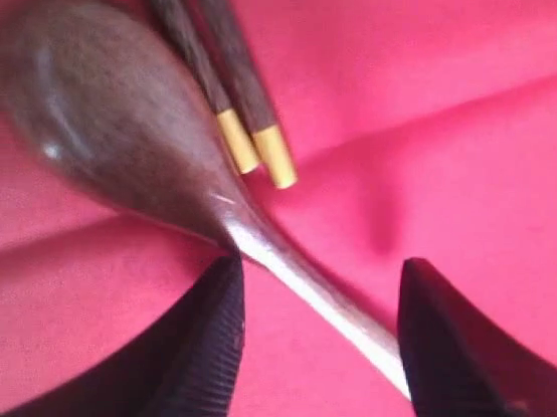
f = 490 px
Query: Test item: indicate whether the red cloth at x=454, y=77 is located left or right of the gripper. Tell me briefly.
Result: From the hand's current position, the red cloth at x=454, y=77 is to the right.
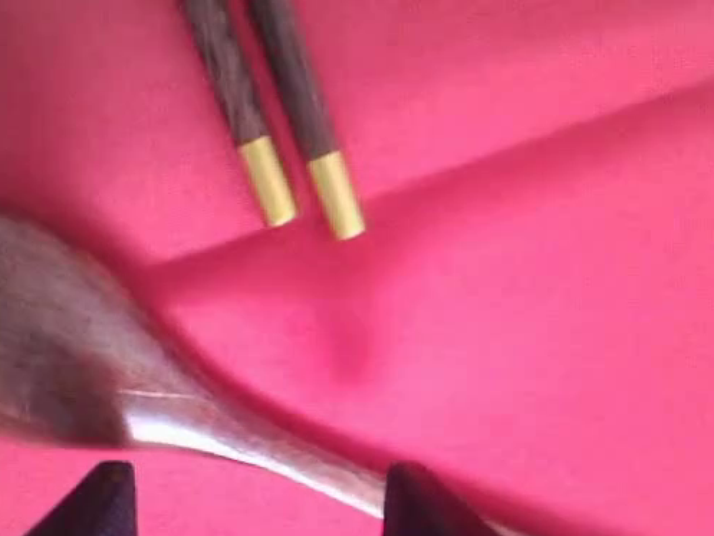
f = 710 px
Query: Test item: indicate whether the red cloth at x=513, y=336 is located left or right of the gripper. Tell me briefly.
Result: From the hand's current position, the red cloth at x=513, y=336 is to the right.
